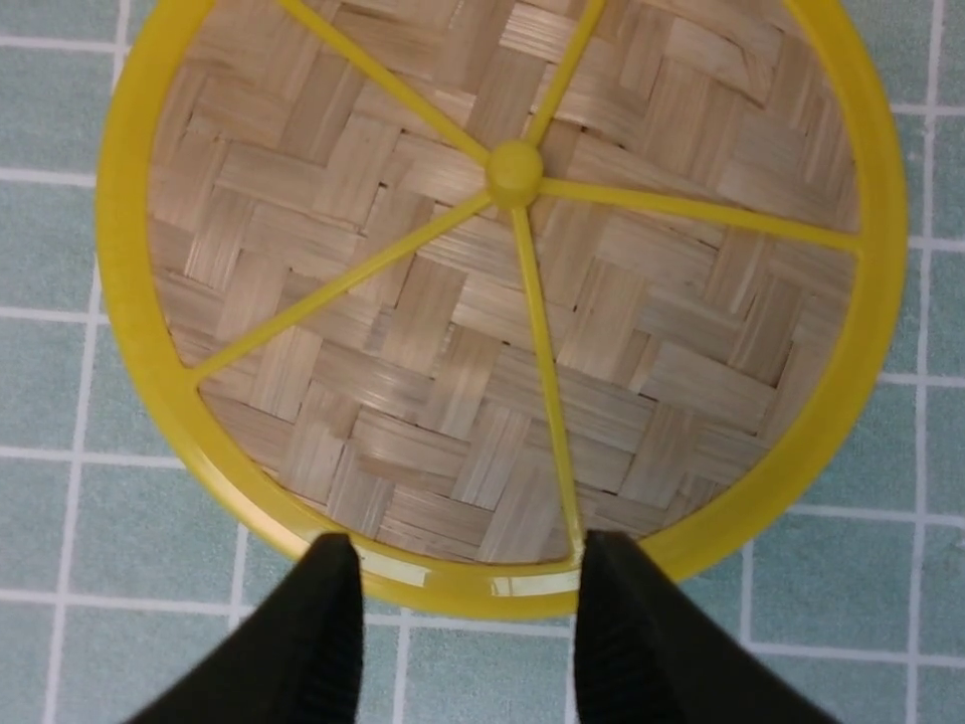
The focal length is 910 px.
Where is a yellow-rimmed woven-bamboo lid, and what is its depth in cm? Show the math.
Location: (397, 288)
Edges: (109, 307), (896, 307)
Size in the image = 896 − 109 = 787 px
True size ≈ 21.7 cm
Distance from the camera = focal length × true size ÷ size in the image = 910 × 21.7 ÷ 787 = 25.1 cm
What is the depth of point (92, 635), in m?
0.252
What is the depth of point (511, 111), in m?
0.254
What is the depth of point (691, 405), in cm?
25.1
